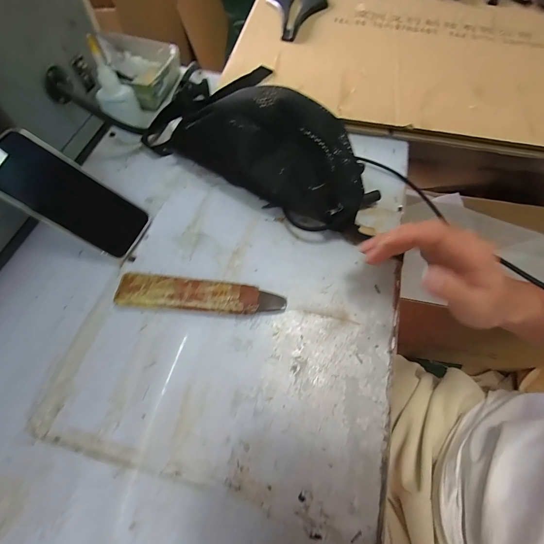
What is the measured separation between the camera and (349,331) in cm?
32.6

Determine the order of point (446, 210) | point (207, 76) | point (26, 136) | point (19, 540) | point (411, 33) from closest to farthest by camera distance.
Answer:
point (19, 540) < point (26, 136) < point (207, 76) < point (411, 33) < point (446, 210)

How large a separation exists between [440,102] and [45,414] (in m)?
0.680

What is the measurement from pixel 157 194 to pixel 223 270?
6.20 inches

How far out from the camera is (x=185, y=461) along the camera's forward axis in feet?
0.878

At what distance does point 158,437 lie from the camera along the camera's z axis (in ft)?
0.902

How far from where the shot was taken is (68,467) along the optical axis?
0.868ft

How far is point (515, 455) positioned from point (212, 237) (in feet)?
1.387

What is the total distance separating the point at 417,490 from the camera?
0.366 meters

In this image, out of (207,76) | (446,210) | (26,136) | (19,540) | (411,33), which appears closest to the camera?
(19,540)

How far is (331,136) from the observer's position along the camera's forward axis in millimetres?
357

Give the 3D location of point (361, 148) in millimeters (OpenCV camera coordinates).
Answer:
(141, -194, 460)

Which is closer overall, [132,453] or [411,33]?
[132,453]

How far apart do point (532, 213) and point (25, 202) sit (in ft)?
3.475

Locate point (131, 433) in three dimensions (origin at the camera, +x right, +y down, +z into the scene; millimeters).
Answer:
(-133, 153, 276)

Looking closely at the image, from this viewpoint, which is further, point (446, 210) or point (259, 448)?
point (446, 210)

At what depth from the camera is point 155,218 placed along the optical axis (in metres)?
0.394

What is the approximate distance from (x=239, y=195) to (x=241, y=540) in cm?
37.3

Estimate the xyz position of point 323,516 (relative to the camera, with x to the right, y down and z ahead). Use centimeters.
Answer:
(4.5, 21.3, 25.4)

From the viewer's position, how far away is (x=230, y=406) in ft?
0.952

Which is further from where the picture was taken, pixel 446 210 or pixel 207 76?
pixel 446 210

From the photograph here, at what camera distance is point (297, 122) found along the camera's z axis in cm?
35.1

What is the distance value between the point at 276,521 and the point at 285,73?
611 millimetres
